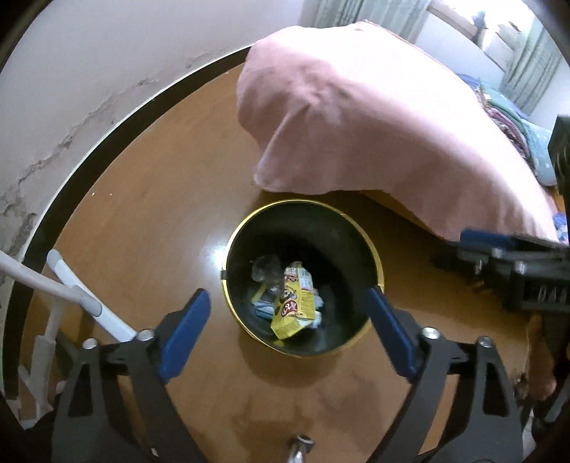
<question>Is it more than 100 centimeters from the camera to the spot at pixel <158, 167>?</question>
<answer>no</answer>
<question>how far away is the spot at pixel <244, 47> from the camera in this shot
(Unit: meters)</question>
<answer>Estimated at 0.991 meters.</answer>
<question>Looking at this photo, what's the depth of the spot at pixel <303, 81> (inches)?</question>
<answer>10.5 inches or so.</answer>
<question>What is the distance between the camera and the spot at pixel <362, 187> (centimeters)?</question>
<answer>Looks like 38.6 centimeters.</answer>
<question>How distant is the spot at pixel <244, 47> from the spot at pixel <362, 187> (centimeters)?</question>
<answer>~128.5 centimeters</answer>
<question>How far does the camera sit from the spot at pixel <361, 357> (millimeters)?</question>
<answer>Somewhere near 484 millimeters.</answer>
